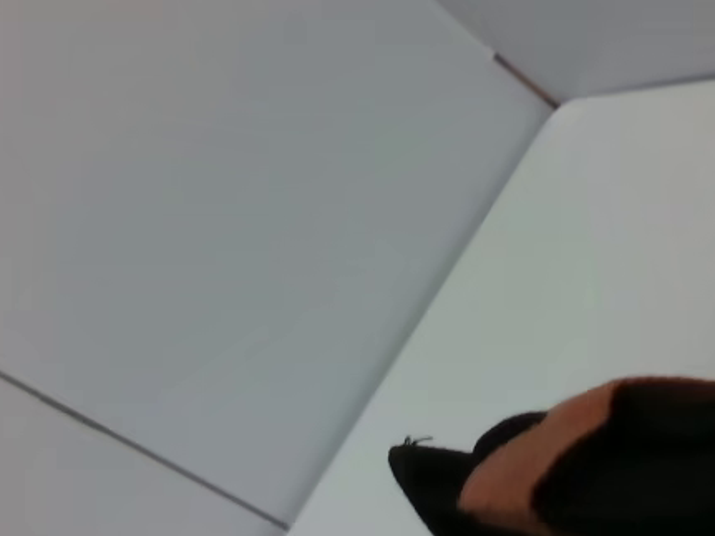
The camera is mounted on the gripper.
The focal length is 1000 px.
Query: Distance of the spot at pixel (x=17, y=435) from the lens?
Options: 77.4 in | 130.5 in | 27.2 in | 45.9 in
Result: 27.2 in
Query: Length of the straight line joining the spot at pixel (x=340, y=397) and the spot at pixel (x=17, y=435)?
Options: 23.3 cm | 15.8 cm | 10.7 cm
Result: 23.3 cm
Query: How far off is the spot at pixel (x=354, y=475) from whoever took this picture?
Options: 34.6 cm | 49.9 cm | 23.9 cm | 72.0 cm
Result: 72.0 cm
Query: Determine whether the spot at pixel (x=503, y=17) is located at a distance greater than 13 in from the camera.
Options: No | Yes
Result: Yes
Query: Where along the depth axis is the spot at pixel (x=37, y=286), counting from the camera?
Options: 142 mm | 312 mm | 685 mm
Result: 685 mm
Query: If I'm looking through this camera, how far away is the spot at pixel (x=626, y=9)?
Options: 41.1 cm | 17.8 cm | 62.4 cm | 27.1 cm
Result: 62.4 cm
